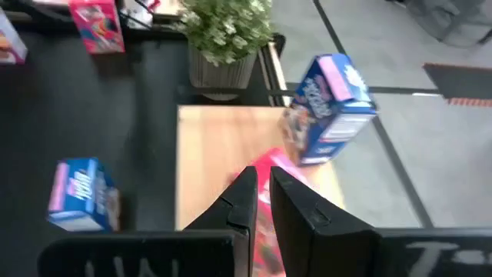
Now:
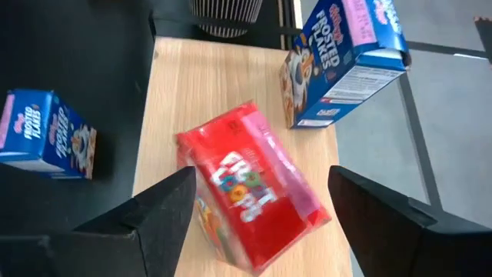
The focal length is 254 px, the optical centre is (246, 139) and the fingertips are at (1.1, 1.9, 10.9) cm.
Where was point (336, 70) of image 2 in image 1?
[328, 118]
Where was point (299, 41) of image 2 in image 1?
[295, 100]
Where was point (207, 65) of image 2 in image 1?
[223, 124]
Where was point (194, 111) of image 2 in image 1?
[219, 162]
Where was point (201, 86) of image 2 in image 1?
[220, 142]
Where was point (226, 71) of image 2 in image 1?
[238, 127]
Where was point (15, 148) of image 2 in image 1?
[70, 208]
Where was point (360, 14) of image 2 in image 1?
[338, 81]
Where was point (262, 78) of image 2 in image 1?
[266, 130]
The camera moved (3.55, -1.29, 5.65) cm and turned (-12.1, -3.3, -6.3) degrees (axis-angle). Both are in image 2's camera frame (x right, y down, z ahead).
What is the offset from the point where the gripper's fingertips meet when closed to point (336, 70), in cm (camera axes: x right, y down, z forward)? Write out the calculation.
Match in image 1: (328, 118)
Lens distortion: small
With the camera's turn undone = (328, 118) rotated by (12.1, 3.3, 6.3) degrees = (353, 72)
Disparity in x = 353 - 336 = 17 px
Pixels from centre = 353 - 246 = 107 px
Depth = (focal length · move right - pixels from centre · move ahead) / disparity = (254 · 3.55 - 107 · 5.65) / 17 = (901.7 - 604.55) / 17 = 297.15 / 17 = 17.5 cm
Right of the camera = (x - centre x) · depth / focal length = (336 - 246) · 17.5 / 254 = 6.2 cm
Down from the camera = (y - centre y) · depth / focal length = (70 - 139) · 17.5 / 254 = -4.8 cm
From the fingertips = (right, down, depth) - fingertips = (6.2, -4.8, 17.5) - (1.1, 1.9, 10.9) = (5.1, -6.7, 6.6) cm
Between the fingers? no
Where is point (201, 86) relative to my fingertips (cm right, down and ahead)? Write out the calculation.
Match in image 1: (220, 142)
Lens distortion: small
With the camera's turn undone = (220, 142) rotated by (12.1, 3.3, 6.3) degrees = (237, 86)
Disparity in x = 237 - 201 = 36 px
Pixels from centre = 237 - 246 = -9 px
Depth = (focal length · move right - pixels from centre · move ahead) / disparity = (254 · 3.55 - (-9) · 5.65) / 36 = (901.7 - (-50.85)) / 36 = 952.55 / 36 = 26.5 cm
Right of the camera = (x - centre x) · depth / focal length = (201 - 246) · 26.5 / 254 = -4.7 cm
Down from the camera = (y - centre y) · depth / focal length = (86 - 139) · 26.5 / 254 = -5.5 cm
From the fingertips = (right, down, depth) - fingertips = (-4.7, -5.5, 26.5) - (1.1, 1.9, 10.9) = (-5.8, -7.4, 15.6) cm
Between the fingers? no
